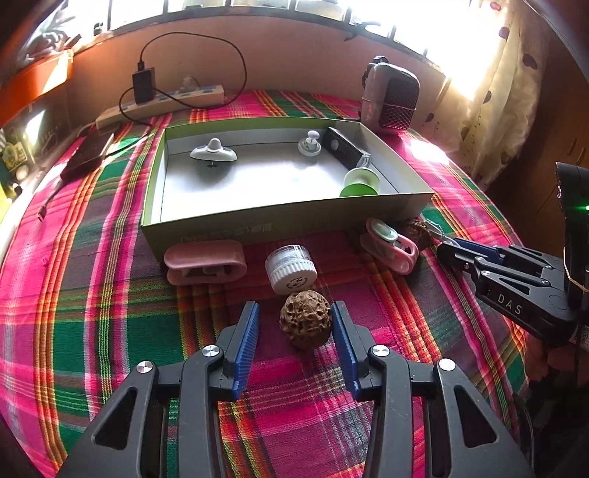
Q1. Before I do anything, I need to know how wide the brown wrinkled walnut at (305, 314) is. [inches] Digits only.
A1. 1.0

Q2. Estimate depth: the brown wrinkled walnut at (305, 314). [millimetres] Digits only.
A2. 107

